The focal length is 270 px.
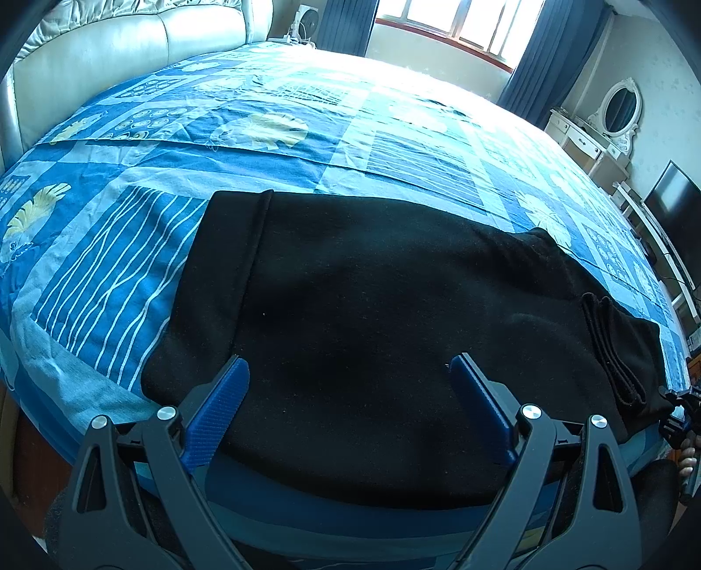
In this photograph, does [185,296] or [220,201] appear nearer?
[185,296]

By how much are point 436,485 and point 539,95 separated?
142.82 inches

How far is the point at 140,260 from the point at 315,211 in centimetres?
13.8

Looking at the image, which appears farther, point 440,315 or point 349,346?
point 440,315

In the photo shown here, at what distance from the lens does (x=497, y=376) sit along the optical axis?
13.9 centimetres

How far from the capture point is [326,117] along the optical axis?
36.5 centimetres

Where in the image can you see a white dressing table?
(587, 145)

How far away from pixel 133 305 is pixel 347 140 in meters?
0.309

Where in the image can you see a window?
(460, 26)

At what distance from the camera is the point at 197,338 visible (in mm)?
117

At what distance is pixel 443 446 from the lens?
0.106 meters

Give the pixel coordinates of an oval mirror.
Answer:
(619, 109)

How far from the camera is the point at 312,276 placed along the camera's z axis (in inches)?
5.70

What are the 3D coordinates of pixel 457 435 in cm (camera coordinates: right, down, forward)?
(5.2, 7.4, 10.9)

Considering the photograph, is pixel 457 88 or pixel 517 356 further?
pixel 457 88

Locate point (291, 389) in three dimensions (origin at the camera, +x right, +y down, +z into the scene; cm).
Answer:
(-2.7, 4.8, 11.5)

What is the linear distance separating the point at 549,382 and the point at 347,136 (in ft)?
1.180

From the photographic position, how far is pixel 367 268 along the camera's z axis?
0.151 meters

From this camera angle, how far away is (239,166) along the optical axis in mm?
242

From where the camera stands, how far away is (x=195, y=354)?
112 millimetres

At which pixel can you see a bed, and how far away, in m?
(306,131), 0.317 m
